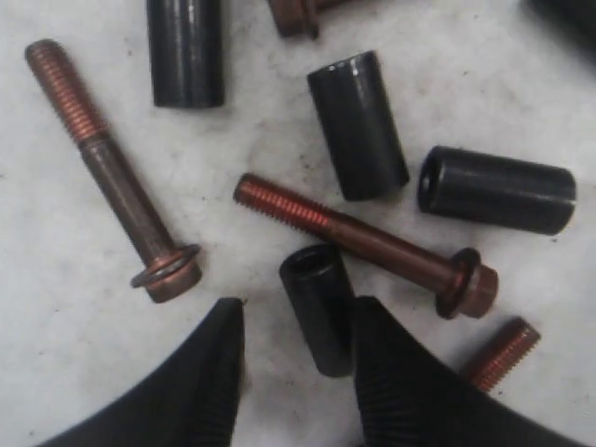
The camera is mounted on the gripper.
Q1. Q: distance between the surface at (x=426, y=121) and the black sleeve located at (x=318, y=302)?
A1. 56 mm.

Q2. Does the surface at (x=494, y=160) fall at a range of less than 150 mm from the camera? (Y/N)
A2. Y.

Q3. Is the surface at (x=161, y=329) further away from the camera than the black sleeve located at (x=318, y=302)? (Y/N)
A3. Y.

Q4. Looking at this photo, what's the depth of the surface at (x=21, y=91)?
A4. 126 mm.

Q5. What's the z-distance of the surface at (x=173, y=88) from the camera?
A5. 109 mm.

